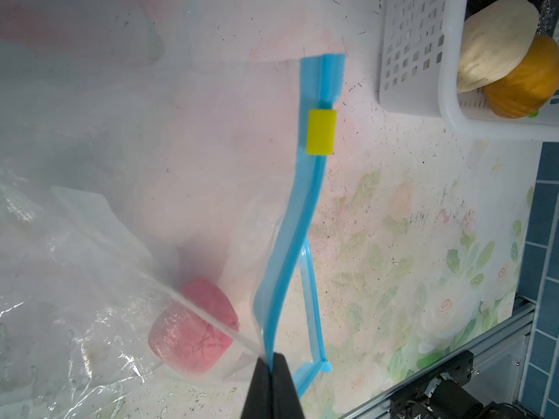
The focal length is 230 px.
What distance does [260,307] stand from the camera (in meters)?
0.100

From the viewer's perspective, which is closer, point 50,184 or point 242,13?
point 50,184

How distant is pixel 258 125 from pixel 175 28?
95mm

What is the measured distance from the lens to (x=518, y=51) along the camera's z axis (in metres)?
0.246

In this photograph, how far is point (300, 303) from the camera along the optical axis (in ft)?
0.946

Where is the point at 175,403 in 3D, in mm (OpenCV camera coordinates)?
(-118, 205, 245)

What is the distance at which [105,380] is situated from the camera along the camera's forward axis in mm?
213

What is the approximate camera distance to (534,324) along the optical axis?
541mm

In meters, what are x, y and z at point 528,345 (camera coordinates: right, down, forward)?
(0.583, 0.297, 0.554)

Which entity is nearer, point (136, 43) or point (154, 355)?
point (136, 43)

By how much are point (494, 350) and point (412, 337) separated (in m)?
0.276

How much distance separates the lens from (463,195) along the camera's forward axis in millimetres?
373

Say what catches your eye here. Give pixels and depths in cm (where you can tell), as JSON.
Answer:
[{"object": "zip-top bag", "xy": [70, 217], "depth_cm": 18.5}, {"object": "zipper", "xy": [300, 203]}, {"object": "yellow slider", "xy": [321, 132]}]

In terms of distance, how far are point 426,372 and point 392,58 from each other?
18.85 inches

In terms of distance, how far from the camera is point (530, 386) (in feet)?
1.847

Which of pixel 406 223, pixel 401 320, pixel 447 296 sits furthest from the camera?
pixel 447 296

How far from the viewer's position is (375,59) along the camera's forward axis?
0.900 ft

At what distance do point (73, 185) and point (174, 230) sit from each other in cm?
8.3
